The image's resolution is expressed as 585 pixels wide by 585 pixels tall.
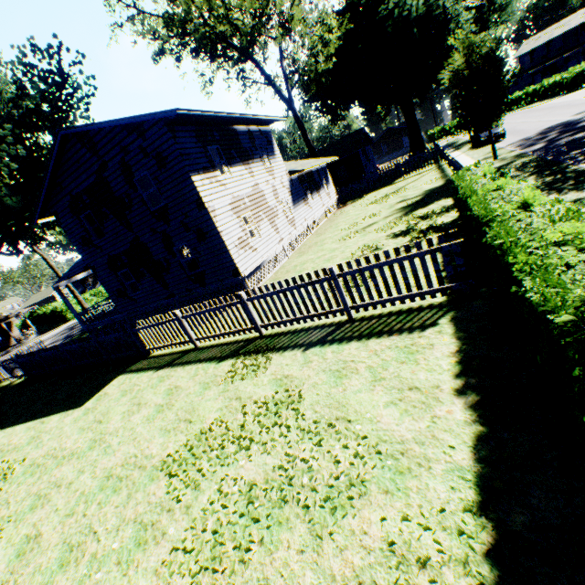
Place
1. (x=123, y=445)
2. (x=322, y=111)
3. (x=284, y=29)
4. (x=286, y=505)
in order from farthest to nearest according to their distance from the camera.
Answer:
(x=322, y=111) → (x=284, y=29) → (x=123, y=445) → (x=286, y=505)

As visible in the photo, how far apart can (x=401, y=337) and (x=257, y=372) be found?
3740 millimetres

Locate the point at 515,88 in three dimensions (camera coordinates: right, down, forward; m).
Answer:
(45.18, -41.30, 59.12)

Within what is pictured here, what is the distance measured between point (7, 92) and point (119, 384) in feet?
78.7

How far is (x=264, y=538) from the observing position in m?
3.86

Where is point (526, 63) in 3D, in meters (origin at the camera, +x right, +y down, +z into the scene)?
(45.06, -44.18, 56.44)

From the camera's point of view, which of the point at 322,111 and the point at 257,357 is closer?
the point at 257,357

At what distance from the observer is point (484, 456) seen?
365cm

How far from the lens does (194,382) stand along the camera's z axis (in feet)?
28.6

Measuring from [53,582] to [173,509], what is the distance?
6.59 feet

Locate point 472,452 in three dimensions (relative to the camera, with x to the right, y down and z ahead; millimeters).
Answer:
(2302, 2056, 3748)

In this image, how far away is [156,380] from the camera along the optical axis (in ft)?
32.8

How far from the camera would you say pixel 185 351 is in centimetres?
1138

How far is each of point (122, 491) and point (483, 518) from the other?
20.4 ft

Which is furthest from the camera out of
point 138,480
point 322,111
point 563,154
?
point 322,111

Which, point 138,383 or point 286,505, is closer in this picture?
point 286,505

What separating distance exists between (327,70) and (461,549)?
4494 cm

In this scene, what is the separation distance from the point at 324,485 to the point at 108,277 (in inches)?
717

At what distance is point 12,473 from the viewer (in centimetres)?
829

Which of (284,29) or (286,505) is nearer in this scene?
(286,505)

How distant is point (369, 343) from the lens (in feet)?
22.3

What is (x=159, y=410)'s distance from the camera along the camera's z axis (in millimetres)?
8055

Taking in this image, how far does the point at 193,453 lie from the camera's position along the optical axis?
5.85 m
